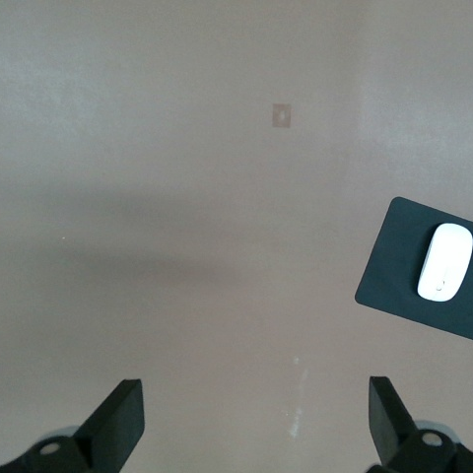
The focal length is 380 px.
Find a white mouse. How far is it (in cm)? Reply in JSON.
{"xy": [448, 256], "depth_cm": 52.1}
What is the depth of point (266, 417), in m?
0.588
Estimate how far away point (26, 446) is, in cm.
59.7
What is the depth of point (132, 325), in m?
0.558
